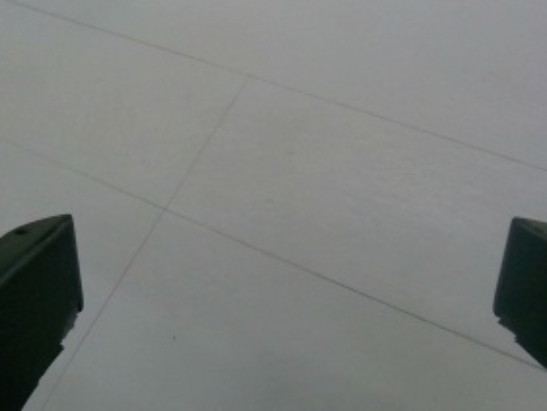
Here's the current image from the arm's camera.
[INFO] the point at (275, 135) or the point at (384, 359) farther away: The point at (275, 135).
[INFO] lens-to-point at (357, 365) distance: 6.6 in.
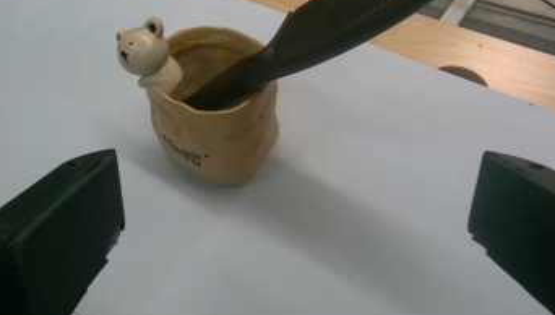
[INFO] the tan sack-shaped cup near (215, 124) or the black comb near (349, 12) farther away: The tan sack-shaped cup.
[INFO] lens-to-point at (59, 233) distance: 2.5 in.
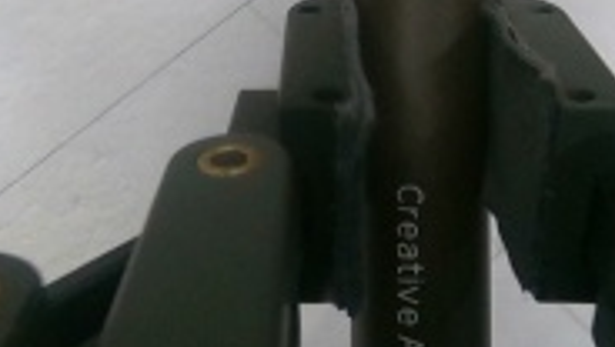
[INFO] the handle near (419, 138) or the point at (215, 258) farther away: The handle near (419, 138).
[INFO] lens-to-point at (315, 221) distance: 3.4 in.
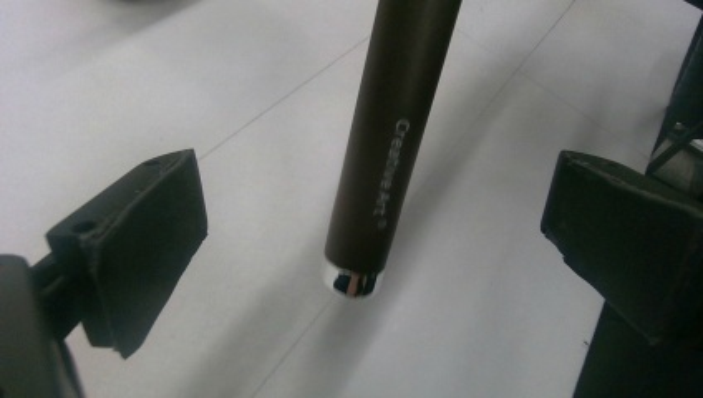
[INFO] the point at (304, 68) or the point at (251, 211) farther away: The point at (304, 68).
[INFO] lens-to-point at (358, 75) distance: 8.9 in.
